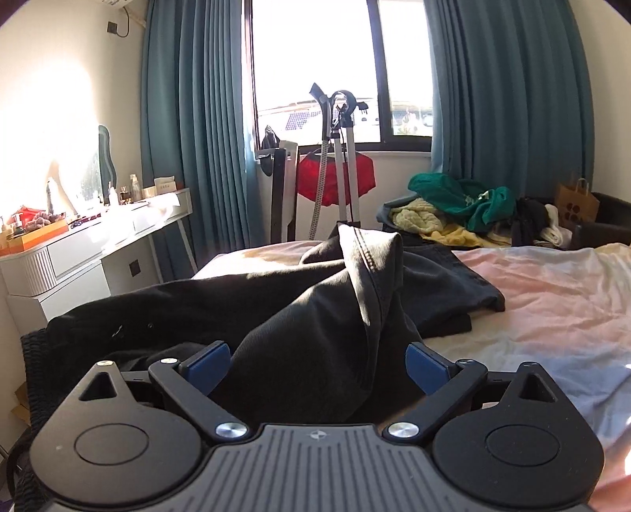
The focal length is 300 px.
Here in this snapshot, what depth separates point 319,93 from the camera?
3.473ft

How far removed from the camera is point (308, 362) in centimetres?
24.1

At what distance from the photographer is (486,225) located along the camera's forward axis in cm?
125.7

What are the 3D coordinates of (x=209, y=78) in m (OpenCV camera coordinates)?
(-0.695, -1.212, 1.438)

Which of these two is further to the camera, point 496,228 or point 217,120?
point 217,120

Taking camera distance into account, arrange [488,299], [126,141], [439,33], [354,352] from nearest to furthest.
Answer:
[354,352] → [488,299] → [439,33] → [126,141]

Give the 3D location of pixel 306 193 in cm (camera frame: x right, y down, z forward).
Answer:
(-6.8, -37.3, 134.9)

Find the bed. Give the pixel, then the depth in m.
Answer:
(552, 299), 0.439 m

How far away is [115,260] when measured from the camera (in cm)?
147.1

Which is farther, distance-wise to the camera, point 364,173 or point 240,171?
point 240,171

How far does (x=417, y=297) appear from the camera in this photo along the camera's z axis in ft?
1.496

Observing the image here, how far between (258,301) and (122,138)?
71.35 inches

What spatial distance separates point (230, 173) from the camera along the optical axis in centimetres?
165.9

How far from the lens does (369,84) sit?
158.1 cm

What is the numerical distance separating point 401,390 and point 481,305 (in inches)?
9.52

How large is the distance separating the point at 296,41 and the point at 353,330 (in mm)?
2048

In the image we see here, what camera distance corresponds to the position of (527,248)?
60.8 cm

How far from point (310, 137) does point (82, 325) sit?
1.786 m
